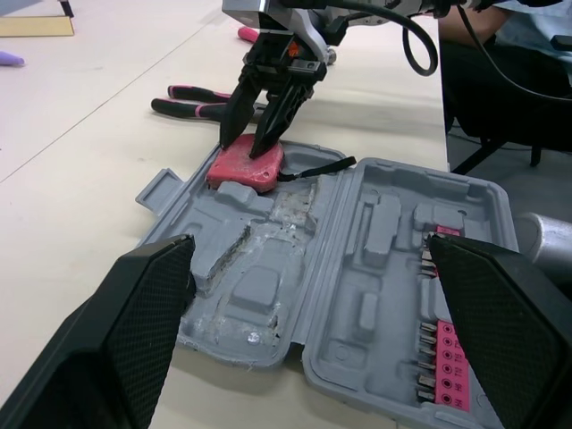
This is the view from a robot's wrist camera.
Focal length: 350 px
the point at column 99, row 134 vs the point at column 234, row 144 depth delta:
6.2 centimetres
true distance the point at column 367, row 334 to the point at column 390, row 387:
3.0 centimetres
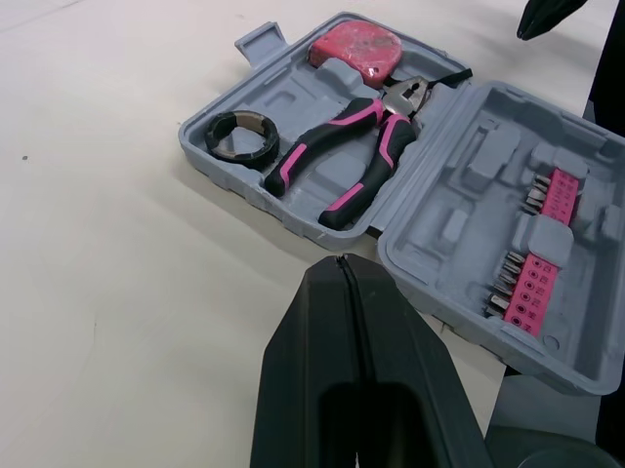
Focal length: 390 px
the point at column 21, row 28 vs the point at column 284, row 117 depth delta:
4.1 centimetres
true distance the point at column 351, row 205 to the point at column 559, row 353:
12.1 centimetres
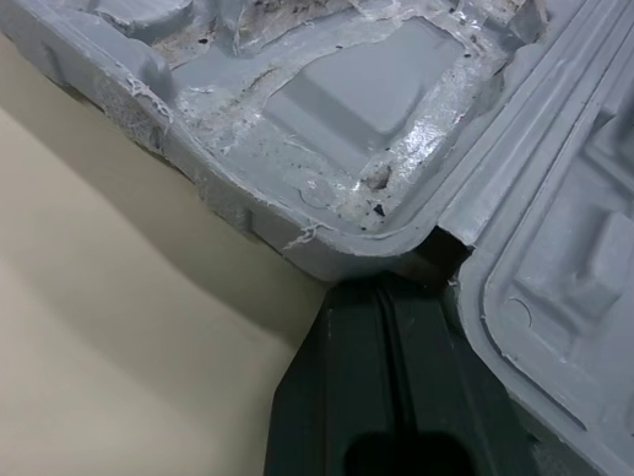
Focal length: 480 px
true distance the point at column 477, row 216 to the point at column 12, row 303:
8.5 centimetres
